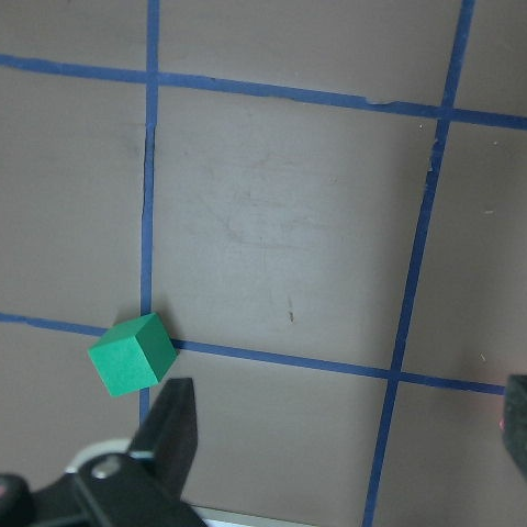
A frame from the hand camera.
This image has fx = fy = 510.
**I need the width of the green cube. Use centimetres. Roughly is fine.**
Roughly 7 cm.

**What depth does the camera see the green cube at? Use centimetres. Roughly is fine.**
Roughly 44 cm.

